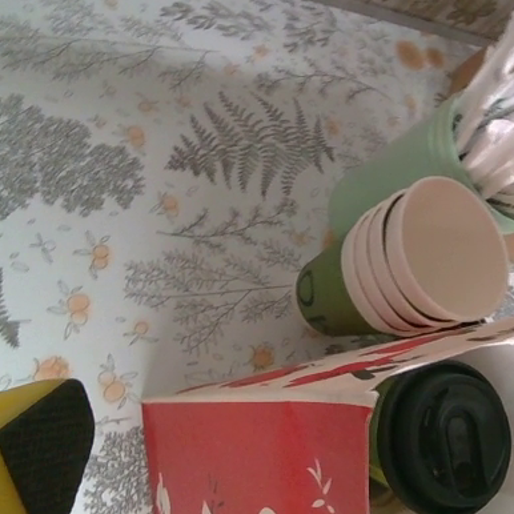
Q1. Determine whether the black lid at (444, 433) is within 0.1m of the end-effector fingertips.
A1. no

